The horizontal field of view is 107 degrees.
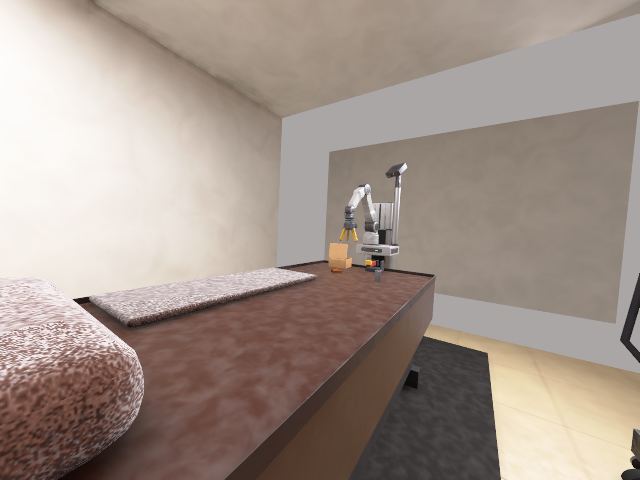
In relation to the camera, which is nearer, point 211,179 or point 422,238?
point 211,179

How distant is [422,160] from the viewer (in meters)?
4.126

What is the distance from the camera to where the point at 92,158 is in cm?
191.5

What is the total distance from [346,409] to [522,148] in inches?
173.14

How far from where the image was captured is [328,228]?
17.049 feet

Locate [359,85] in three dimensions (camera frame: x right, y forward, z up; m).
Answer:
(0.462, 2.765, 1.808)

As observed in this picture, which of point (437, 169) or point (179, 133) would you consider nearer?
point (179, 133)

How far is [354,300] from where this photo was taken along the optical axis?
94.9cm

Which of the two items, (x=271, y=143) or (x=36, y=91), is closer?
(x=36, y=91)

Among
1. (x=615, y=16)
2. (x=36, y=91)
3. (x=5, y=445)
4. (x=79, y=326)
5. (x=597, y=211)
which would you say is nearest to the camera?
(x=5, y=445)

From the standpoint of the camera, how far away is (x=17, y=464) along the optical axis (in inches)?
8.07

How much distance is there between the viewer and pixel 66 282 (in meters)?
1.837

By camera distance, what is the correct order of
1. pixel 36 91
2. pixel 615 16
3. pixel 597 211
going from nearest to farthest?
pixel 36 91 < pixel 615 16 < pixel 597 211

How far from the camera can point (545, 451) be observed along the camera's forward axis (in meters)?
1.117

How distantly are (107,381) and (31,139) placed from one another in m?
2.417

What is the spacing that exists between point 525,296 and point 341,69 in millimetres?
3882

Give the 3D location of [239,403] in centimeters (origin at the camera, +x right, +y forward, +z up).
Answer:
(-12.6, 37.1, -25.7)

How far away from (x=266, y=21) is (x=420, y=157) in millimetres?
3125

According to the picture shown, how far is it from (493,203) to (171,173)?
14.149 feet

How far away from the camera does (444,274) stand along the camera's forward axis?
12.991ft

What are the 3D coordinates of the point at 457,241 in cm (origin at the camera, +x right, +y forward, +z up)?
(224.1, 385.0, -2.4)

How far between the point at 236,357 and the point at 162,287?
59.4 centimetres

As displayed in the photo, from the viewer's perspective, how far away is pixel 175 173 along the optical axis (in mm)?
2444
